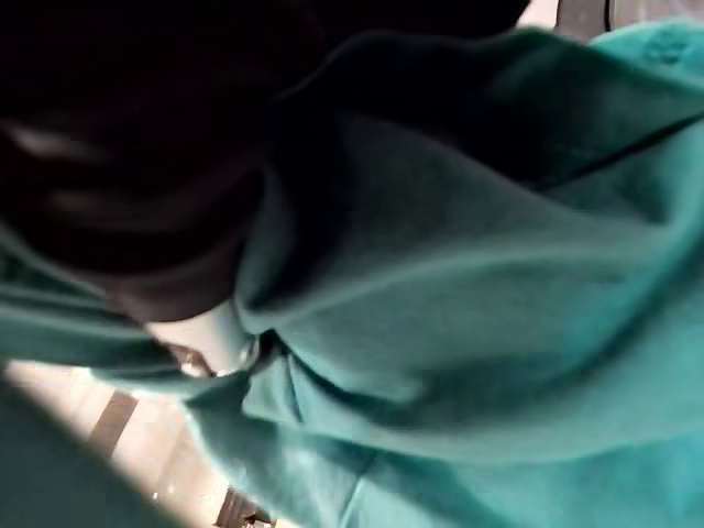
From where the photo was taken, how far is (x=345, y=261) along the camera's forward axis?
8.7 centimetres

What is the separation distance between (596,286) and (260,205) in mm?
86

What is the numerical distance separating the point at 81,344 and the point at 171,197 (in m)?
0.07

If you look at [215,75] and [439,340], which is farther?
[439,340]

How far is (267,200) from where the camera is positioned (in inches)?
3.19

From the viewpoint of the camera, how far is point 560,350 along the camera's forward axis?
0.310 ft

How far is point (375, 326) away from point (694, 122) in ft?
0.30

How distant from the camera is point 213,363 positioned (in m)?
0.10

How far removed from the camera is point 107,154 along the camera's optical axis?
0.06m

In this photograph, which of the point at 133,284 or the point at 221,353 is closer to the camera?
the point at 133,284

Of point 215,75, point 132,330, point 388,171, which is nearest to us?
point 215,75

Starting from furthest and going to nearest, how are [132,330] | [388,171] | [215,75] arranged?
[132,330] > [388,171] > [215,75]

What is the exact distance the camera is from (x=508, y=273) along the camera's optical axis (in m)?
0.09

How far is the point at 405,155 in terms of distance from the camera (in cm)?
8.2

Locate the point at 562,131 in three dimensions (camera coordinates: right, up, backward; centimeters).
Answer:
(5.6, 3.9, -8.9)

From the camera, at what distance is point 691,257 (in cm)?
8.2

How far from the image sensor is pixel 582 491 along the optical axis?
3.91 inches

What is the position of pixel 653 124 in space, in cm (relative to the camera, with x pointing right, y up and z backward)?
(7.6, 3.9, -8.5)

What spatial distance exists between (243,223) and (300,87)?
0.102 ft

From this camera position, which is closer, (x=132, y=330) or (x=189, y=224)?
(x=189, y=224)

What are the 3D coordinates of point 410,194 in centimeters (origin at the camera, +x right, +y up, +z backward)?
(1.6, 2.2, -8.3)

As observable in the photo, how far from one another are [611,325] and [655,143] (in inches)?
1.84

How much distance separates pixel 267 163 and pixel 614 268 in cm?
8.7
